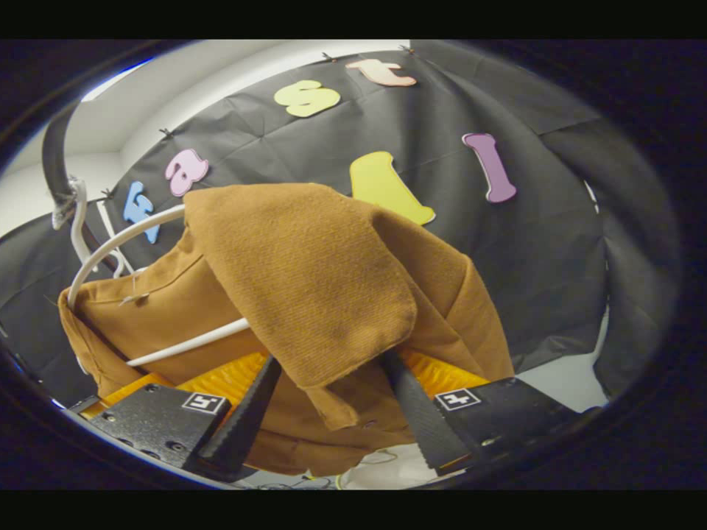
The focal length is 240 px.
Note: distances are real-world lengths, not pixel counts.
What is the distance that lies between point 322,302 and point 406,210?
0.67 m

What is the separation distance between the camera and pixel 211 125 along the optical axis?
28.51 inches

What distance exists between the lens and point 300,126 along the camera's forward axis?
67.7 centimetres

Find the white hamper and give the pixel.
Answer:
(370, 475)

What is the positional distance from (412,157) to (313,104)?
38.4 centimetres

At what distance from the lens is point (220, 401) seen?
67mm

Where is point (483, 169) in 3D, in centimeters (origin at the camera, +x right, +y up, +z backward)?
(39.9, 33.2, -60.6)

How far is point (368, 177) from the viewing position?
27.66 inches

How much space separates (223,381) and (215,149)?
3.399 ft

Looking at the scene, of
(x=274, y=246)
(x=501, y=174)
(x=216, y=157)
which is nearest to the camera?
(x=274, y=246)

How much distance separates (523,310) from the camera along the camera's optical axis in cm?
73.8

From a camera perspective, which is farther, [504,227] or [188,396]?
[504,227]

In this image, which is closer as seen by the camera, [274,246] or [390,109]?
[274,246]

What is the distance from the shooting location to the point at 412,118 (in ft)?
1.96

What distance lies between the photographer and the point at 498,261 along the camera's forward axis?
0.71 metres

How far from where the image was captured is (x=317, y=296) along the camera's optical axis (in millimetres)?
104

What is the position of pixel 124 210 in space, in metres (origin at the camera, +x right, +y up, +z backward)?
(-1.506, 0.487, -1.046)

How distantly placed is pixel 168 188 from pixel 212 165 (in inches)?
13.99
